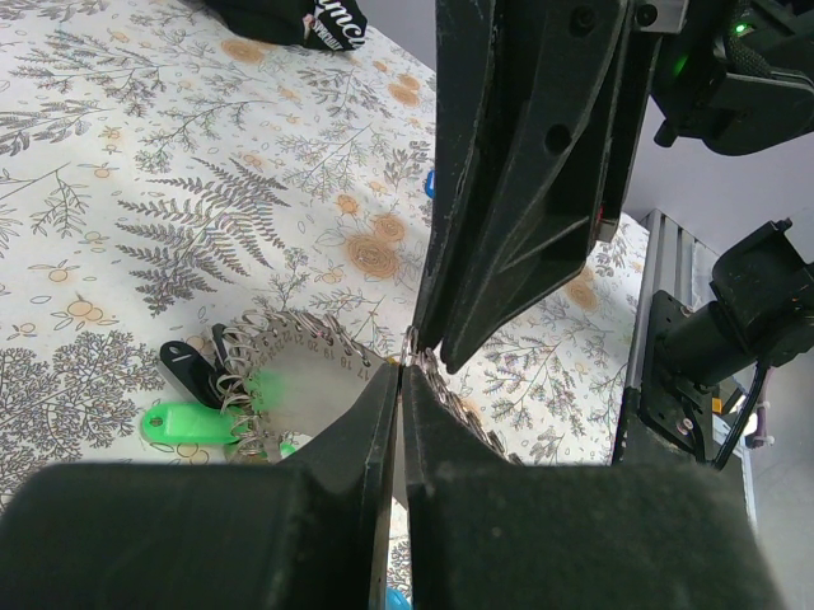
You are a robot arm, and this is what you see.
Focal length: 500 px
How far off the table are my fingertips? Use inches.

5.3 in.

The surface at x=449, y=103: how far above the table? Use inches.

7.1 in.

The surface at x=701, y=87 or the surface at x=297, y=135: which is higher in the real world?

The surface at x=701, y=87.

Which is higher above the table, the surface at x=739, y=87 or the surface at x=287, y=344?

The surface at x=739, y=87.

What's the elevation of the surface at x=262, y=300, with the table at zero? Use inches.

0.0 in.

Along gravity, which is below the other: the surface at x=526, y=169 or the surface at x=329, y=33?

The surface at x=329, y=33.

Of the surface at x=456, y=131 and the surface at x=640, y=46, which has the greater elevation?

The surface at x=640, y=46.

